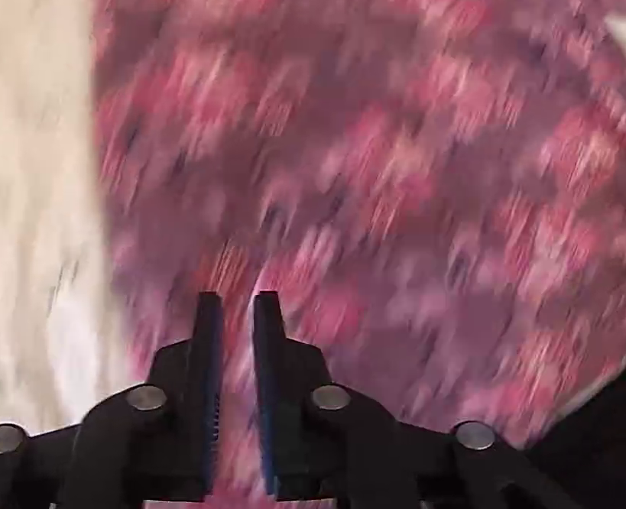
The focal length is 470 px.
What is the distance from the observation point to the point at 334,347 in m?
0.188

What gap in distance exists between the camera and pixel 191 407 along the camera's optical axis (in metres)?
0.083

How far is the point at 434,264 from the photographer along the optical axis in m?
0.211

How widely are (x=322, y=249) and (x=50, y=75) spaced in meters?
0.145

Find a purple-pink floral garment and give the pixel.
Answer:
[374,111]

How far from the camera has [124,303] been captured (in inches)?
6.50

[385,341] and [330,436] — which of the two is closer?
[330,436]

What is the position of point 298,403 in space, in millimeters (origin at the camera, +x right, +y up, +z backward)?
(-2, -28, -86)

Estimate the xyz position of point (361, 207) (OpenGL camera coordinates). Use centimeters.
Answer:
(2.1, 2.0, -20.4)

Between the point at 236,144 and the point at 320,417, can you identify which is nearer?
the point at 320,417

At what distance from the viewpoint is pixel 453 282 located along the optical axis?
0.213m

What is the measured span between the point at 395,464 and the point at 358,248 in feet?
0.444

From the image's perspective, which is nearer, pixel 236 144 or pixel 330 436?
pixel 330 436

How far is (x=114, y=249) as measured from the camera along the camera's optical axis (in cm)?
16.9

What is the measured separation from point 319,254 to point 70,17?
6.61 inches

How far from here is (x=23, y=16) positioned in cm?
18.3

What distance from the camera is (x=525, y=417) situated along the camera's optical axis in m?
0.218

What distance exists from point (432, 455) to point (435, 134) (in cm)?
18.2
